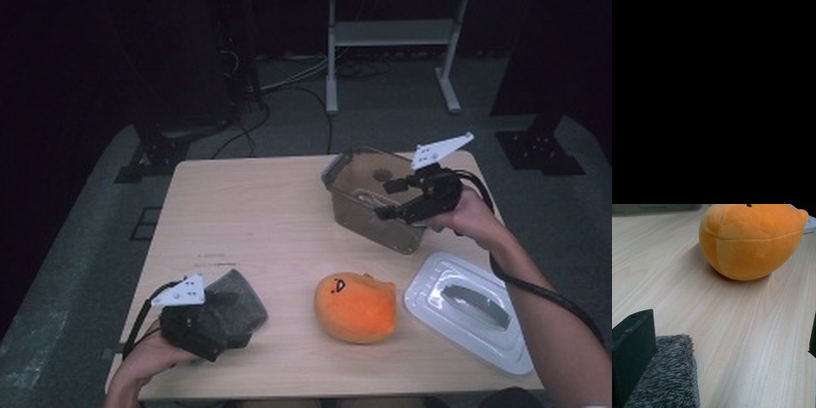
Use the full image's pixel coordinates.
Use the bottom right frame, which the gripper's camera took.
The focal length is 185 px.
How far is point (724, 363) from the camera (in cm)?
18.1
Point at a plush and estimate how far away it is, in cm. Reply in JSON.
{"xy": [749, 240], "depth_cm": 19.6}
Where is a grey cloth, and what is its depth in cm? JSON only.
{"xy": [665, 374], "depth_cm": 13.6}
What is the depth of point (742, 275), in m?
0.232
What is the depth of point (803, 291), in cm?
28.1
